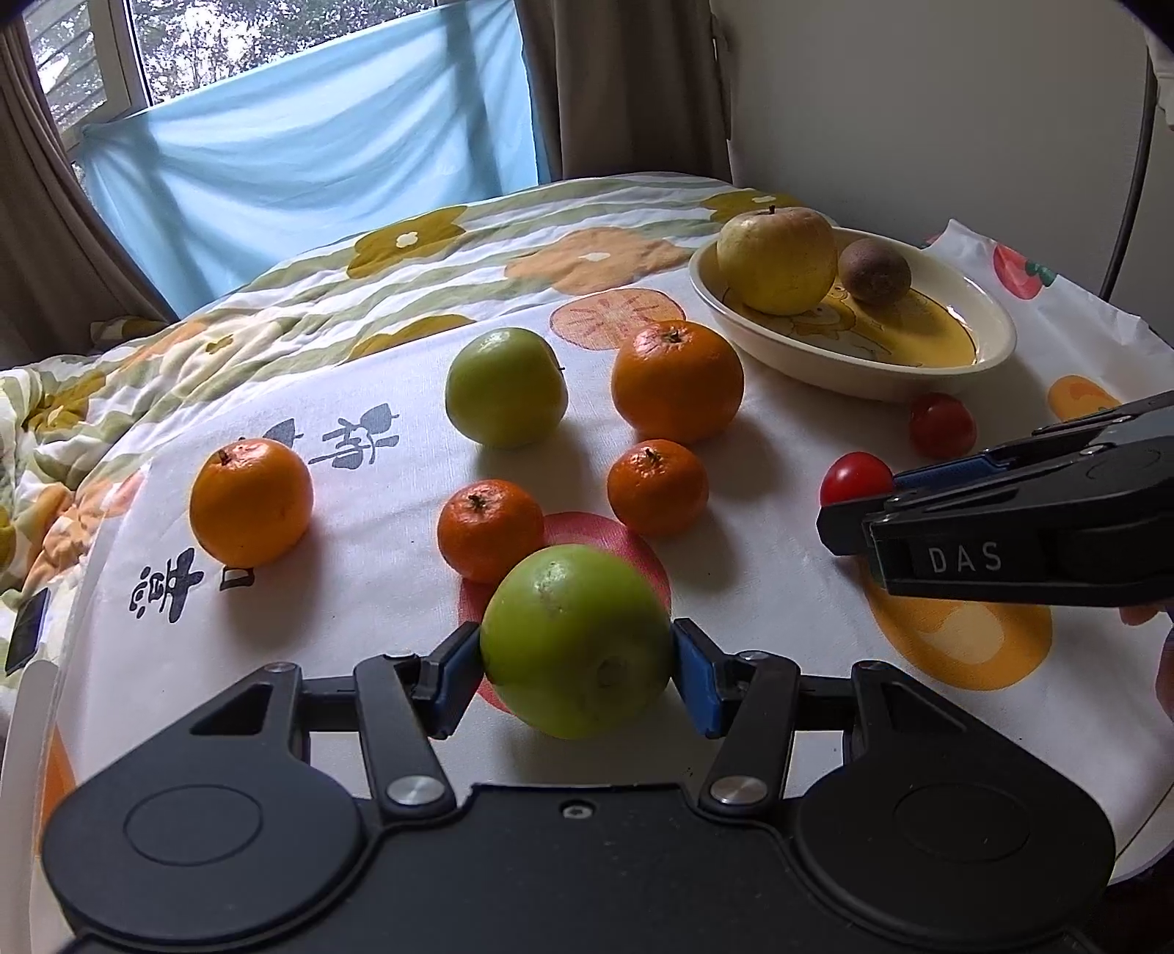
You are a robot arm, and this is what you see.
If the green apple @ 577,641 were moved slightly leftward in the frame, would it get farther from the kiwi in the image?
Yes
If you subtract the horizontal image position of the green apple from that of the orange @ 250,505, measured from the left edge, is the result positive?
No
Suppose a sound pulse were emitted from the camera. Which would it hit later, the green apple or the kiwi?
The kiwi
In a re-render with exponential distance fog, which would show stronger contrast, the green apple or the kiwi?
The green apple
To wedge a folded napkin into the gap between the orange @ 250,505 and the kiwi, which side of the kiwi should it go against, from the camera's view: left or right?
Left
